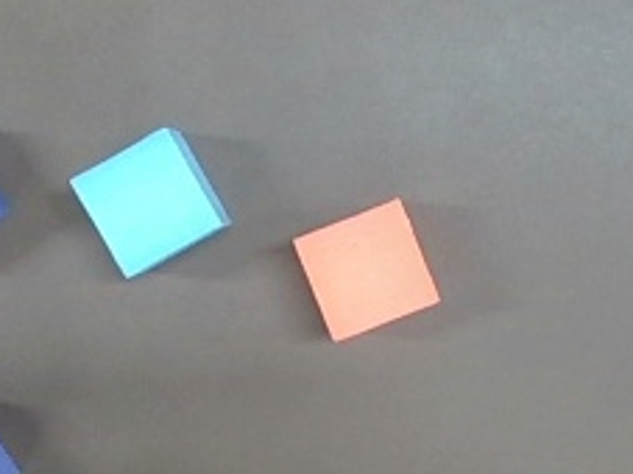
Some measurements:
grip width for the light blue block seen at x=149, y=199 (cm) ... 6.3
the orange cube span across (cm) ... 6.1
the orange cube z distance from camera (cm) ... 58.2
